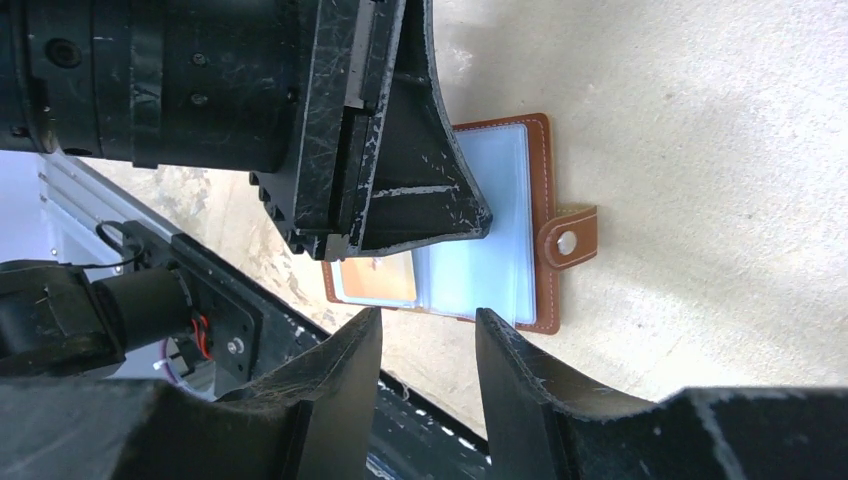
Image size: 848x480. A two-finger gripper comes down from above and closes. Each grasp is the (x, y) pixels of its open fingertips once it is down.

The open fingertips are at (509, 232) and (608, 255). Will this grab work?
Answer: Yes

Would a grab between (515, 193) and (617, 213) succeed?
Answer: No

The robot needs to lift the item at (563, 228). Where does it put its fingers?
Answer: [[501, 241], [615, 244]]

